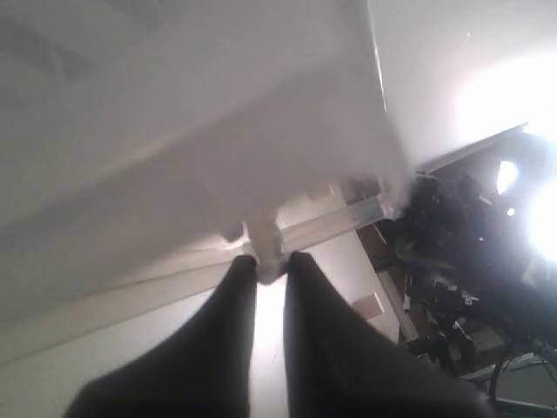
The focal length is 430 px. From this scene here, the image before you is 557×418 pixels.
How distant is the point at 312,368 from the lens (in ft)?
0.217

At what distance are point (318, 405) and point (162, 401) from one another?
0.068ft

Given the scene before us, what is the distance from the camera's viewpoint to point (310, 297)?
3.63 inches

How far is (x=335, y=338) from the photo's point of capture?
75 mm

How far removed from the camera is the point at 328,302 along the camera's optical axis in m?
0.090

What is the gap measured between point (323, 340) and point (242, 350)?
15mm

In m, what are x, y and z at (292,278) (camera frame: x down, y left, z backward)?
(0.022, -0.004, -0.104)

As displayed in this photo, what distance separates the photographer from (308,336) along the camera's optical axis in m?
0.077

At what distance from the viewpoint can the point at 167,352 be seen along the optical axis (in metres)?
0.069

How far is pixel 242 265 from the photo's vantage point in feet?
0.364

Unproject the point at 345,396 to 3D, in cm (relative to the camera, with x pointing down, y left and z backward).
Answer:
(2.6, -0.8, -5.4)

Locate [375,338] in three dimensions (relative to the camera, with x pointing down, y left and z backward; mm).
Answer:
(26, -18, -77)

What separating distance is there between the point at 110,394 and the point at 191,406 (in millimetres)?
11

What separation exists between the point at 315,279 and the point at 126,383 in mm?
52

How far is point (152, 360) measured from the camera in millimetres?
66

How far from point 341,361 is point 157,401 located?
0.093ft

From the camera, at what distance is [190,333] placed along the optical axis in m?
0.076
